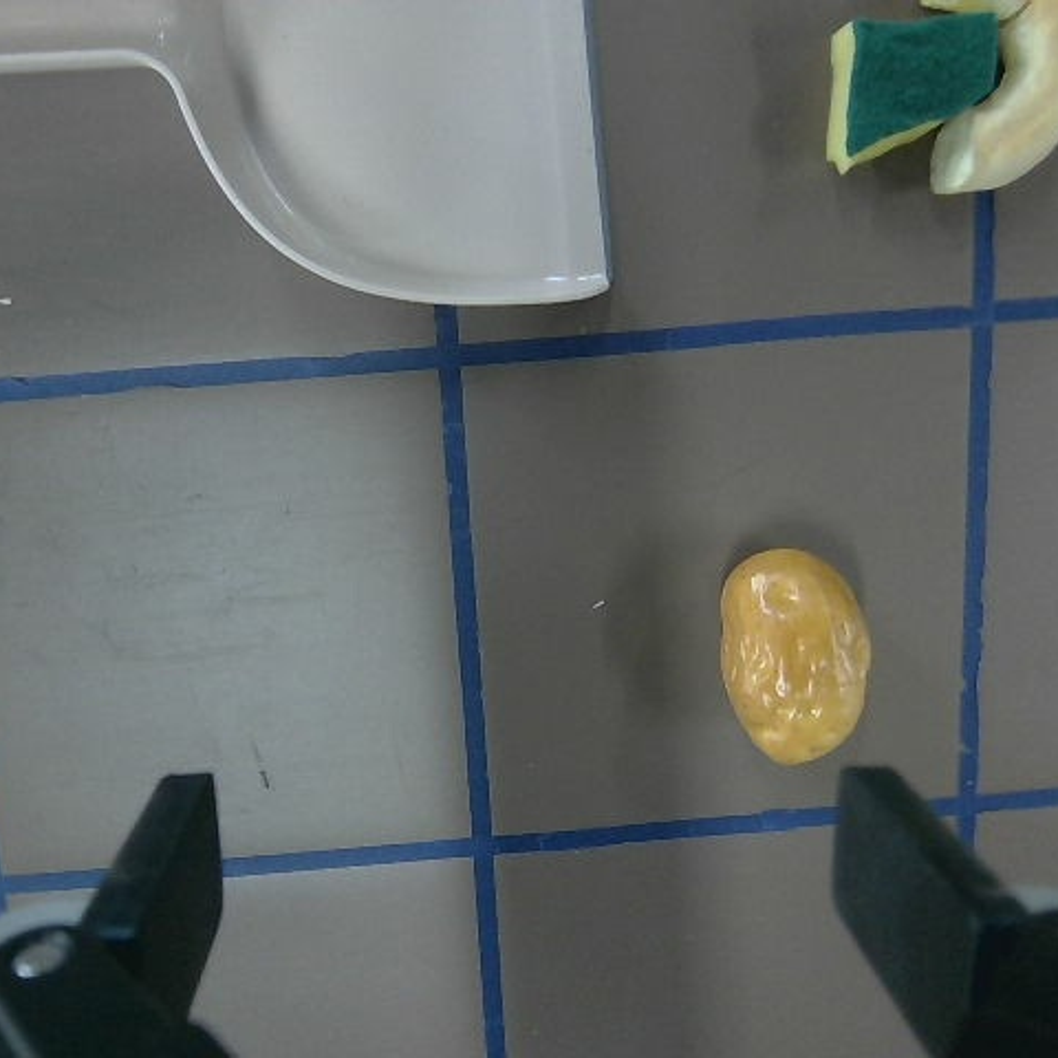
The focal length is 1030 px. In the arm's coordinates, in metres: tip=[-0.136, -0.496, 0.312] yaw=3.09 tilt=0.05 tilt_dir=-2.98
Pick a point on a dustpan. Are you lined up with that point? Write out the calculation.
Dustpan: pixel (391, 133)
Where the gripper would land: (459, 477)
Offset right in the image ≈ -0.027 m
Offset up in the image ≈ 0.148 m
Image right, in the arm's axes = (cos(yaw), sin(yaw)) = (cos(3.09), sin(3.09)) = (-0.999, 0.052)
Image up, in the arm's axes = (-sin(yaw), cos(yaw)) = (-0.052, -0.999)
Move = offset right · image right + offset up · image up = -0.027 · (-0.999, 0.052) + 0.148 · (-0.052, -0.999) = (0.019, -0.149) m
New position = tip + move = (-0.136, -0.496) + (0.019, -0.149) = (-0.117, -0.645) m
Distance to move = √(0.019² + (-0.149)²) = 0.150 m
Lined up (within 0.02 m)? 0.150 ≥ 0.02, so no
